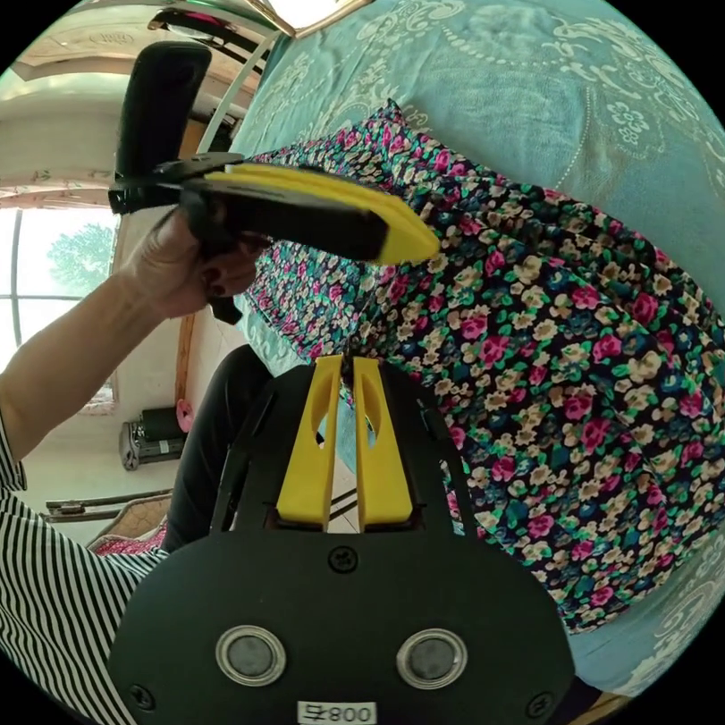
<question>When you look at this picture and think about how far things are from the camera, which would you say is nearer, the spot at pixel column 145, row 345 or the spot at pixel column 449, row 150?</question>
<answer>spot at pixel column 449, row 150</answer>
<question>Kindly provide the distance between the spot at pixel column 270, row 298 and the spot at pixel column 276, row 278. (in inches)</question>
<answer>1.1</answer>
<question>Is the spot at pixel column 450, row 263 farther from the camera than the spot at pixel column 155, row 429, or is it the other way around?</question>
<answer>spot at pixel column 155, row 429</answer>
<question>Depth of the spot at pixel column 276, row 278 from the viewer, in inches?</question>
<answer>12.7</answer>
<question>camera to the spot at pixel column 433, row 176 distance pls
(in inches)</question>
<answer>6.5</answer>
